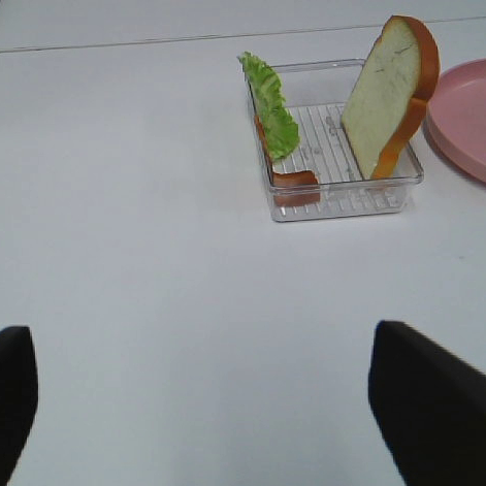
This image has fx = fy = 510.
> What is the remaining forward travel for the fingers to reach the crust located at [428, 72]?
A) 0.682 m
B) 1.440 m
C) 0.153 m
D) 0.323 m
D
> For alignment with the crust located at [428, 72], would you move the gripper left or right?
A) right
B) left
A
